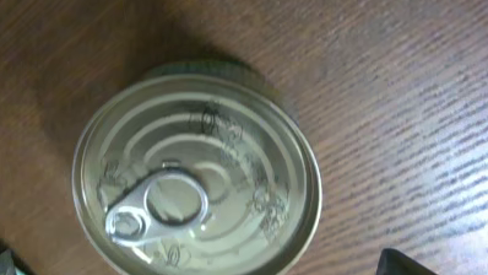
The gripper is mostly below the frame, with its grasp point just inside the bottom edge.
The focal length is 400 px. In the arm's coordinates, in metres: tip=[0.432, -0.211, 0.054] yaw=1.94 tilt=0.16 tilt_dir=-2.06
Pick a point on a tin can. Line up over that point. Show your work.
Tin can: at (196, 176)
Going straight down, the gripper lands at: (207, 209)
Offset right in the picture ≈ -0.003 m
Offset up in the picture ≈ 0.011 m
Picture right, in the arm's axes = (cos(yaw), sin(yaw)) = (cos(1.94), sin(1.94)) = (-0.361, 0.933)
Picture up, in the arm's axes = (-sin(yaw), cos(yaw)) = (-0.933, -0.361)
Move = offset right * picture right + offset up * picture up = -0.003 * (-0.361, 0.933) + 0.011 * (-0.933, -0.361) = (-0.009, -0.007) m
Goal = tip + move = (0.432, -0.211) + (-0.009, -0.007) = (0.423, -0.218) m
Length of the move = sqrt((-0.009)^2 + (-0.007)^2) = 0.011 m
Already lined up (within 0.02 m)? 0.011 < 0.02, so yes
